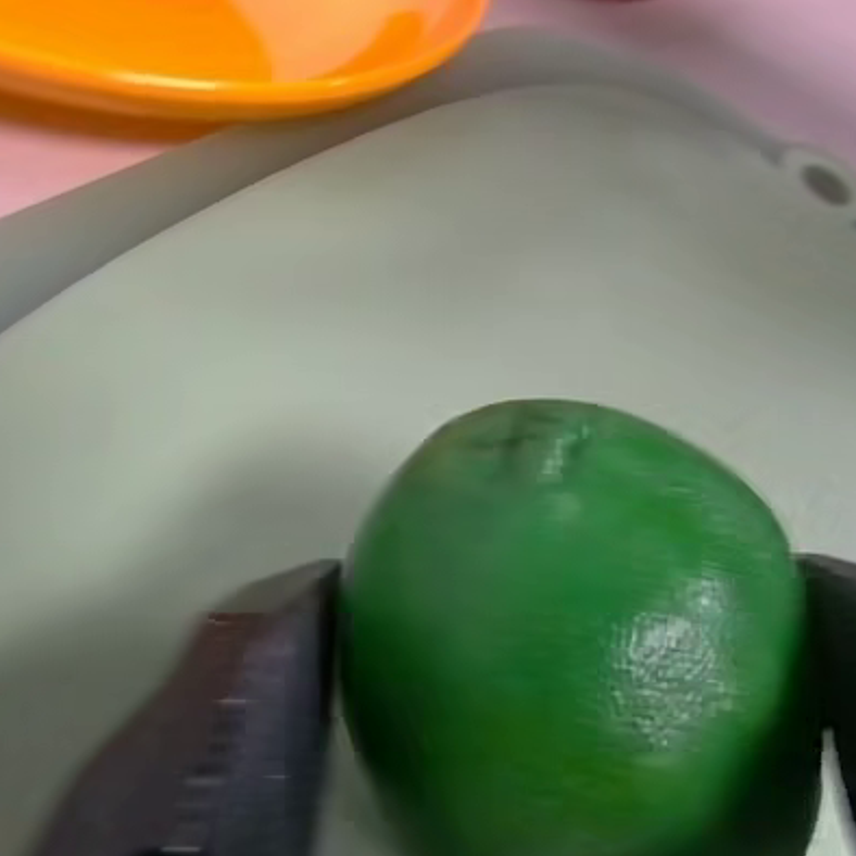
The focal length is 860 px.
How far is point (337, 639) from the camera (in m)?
0.096
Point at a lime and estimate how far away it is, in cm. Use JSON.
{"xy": [583, 683], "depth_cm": 7.7}
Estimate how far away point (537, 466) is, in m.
0.088
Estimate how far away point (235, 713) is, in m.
0.068
